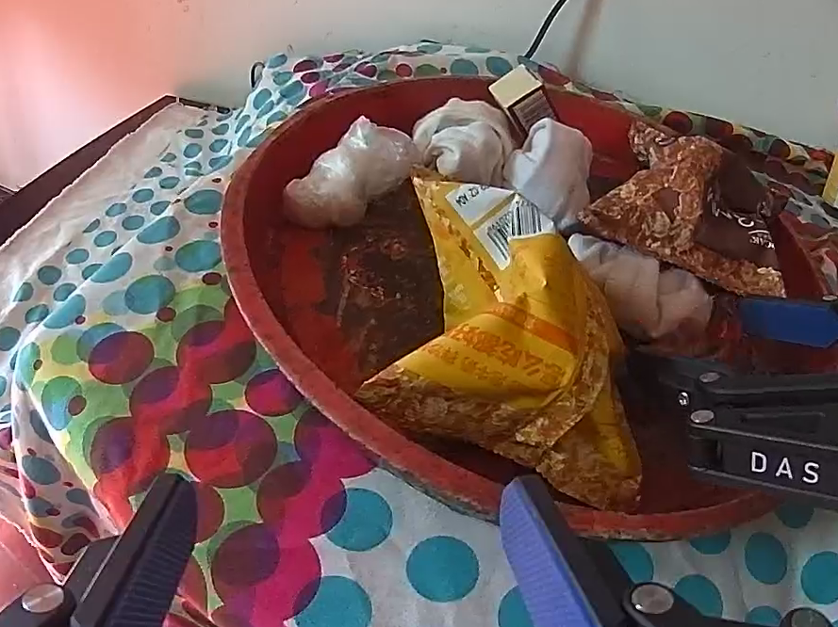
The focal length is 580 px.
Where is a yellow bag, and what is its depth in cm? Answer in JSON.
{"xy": [516, 379], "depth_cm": 16.9}
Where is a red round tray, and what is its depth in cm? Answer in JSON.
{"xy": [290, 277], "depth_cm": 27.0}
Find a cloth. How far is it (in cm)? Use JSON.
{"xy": [343, 613], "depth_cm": 16.8}
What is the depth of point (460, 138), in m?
0.29
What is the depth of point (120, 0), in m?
0.67
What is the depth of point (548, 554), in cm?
8.7
